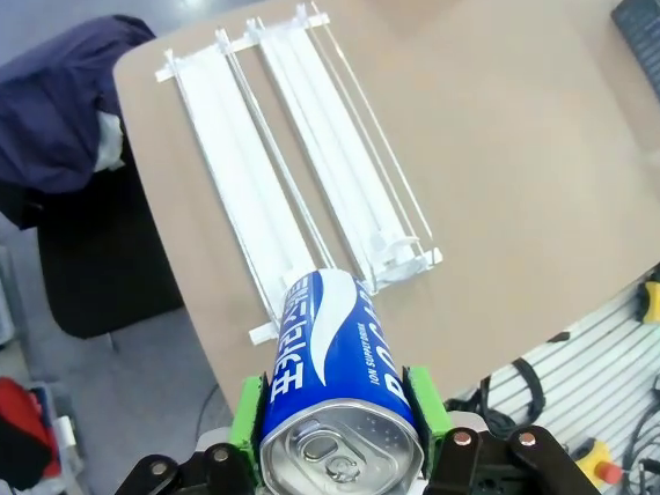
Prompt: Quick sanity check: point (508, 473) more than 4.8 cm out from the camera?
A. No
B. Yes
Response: B.

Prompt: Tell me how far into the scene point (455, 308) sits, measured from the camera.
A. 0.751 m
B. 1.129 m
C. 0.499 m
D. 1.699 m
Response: C.

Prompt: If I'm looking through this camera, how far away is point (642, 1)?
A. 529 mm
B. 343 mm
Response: A.

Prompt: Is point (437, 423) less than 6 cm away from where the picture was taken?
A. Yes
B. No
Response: B.

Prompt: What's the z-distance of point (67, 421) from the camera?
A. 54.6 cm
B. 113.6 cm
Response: B.

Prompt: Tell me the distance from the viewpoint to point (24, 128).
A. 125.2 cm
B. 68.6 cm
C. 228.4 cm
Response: B.

